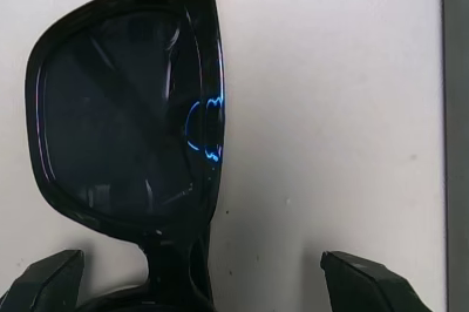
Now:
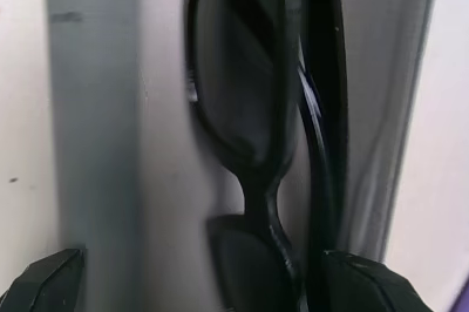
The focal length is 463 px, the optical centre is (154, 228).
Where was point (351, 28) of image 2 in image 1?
out of view
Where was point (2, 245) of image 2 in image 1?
[416, 228]
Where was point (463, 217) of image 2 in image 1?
out of view
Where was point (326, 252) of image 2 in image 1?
on the gripper
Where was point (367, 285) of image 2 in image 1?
on the gripper
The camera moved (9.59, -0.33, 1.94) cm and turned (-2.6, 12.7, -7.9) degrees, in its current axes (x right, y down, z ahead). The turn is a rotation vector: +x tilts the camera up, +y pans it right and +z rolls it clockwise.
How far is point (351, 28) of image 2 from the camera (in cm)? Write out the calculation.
Same point in image 1: out of view, so can't triangulate
Depth by eye ≈ 11.1 cm
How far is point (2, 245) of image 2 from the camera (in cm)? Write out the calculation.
Same point in image 1: (416, 228)
Lens distortion: small
Corrected for the turn = (416, 228) rotated by (2.6, -12.7, 7.9) degrees = (293, 234)
Parallax in x = 293 − 2 = 291 px
Pixels from centre = 293 − 154 = 139 px
Depth = (focal length × move right − pixels from centre × move ahead) ÷ parallax = (463 × 9.59 − 139 × 1.94) ÷ 291 = (4440.17 − 269.66) ÷ 291 = 4170.51 ÷ 291 = 14.3 cm
